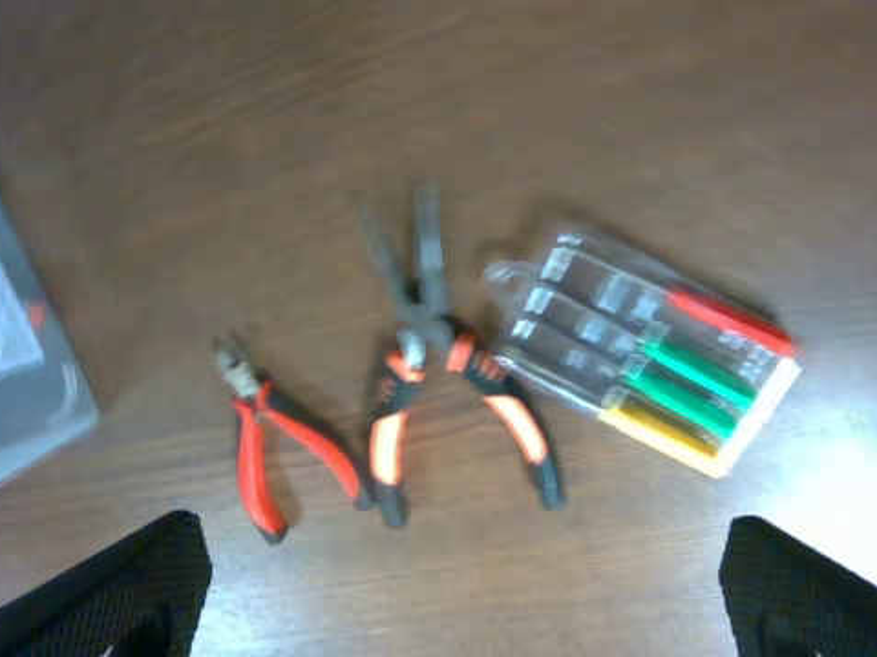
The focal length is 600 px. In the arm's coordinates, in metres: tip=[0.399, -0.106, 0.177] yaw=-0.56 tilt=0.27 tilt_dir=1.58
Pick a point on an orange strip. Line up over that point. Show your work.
Orange strip: pixel (508, 407)
Where the gripper would land: (525, 323)
Gap right in the image ≈ -0.006 m
Gap up in the image ≈ -0.037 m
Image right, in the arm's axes = (cos(yaw), sin(yaw)) = (cos(-0.56), sin(-0.56)) = (0.847, -0.531)
Image up, in the arm's axes = (-sin(yaw), cos(yaw)) = (0.531, 0.847)
Move = gap right × image right + gap up × image up = -0.006 × (0.847, -0.531) + (-0.037) × (0.531, 0.847) = (-0.025, -0.028) m
New position = tip + move = (0.399, -0.106) + (-0.025, -0.028) = (0.374, -0.134) m
Length of the move = √((-0.025)² + (-0.028)²) = 0.038 m
Lined up to begin with (within 0.02 m)? 0.038 ≥ 0.02, so no
